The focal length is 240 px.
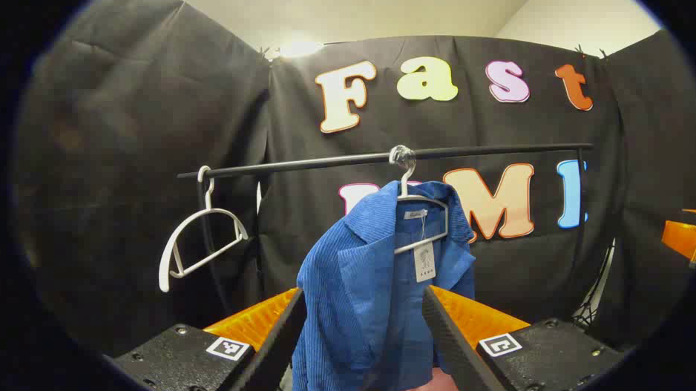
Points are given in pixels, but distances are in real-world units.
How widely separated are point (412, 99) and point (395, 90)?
84mm

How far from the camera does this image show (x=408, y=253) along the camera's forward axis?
392 millimetres

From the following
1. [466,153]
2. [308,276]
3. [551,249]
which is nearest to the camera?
[308,276]

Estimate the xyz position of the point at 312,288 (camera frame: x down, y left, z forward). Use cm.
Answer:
(12.1, 4.2, 25.2)

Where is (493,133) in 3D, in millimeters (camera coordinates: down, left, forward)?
(-253, -537, 729)

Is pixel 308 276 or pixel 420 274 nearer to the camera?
pixel 308 276

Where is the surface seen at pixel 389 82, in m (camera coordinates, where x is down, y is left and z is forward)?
(-0.515, -0.161, 0.847)

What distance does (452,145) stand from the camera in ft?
2.498

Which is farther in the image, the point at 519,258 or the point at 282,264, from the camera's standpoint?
the point at 282,264

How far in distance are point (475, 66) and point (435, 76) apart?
210 mm

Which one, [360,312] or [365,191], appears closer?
[360,312]

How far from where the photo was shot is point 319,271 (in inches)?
10.35

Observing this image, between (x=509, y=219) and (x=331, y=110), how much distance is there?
828 mm

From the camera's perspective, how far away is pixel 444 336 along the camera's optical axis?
0.300ft

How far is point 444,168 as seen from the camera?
775 mm

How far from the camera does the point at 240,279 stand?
81.6 cm

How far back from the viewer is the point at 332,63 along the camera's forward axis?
3.012ft

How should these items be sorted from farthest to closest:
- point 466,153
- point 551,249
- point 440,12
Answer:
point 440,12
point 551,249
point 466,153

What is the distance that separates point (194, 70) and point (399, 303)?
0.903 meters

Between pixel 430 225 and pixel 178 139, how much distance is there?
686 millimetres

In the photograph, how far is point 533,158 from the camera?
0.653 m

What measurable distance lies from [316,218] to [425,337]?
629 millimetres

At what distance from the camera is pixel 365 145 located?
0.867 m
